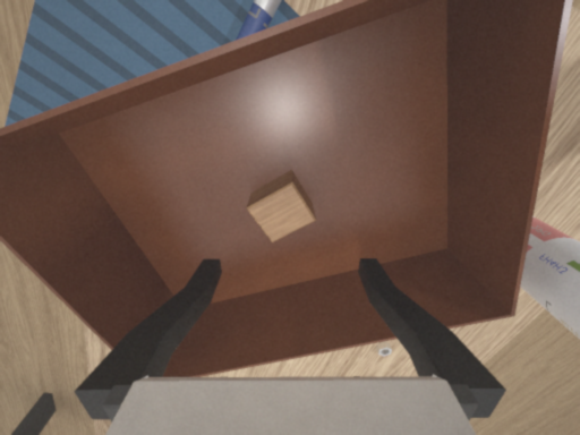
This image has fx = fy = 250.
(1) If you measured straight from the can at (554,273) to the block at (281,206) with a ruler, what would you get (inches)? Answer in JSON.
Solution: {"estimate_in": 7.9}
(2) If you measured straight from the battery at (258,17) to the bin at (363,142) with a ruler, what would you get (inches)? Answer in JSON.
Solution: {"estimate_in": 4.4}
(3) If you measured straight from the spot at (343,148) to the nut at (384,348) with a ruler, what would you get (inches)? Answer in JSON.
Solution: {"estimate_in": 10.4}
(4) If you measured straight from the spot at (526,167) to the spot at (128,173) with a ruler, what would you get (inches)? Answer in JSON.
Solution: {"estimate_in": 10.9}
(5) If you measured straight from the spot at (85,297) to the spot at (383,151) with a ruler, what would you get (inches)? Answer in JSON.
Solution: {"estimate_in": 10.1}
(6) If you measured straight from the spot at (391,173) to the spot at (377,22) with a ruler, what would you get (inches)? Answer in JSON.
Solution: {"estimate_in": 4.3}
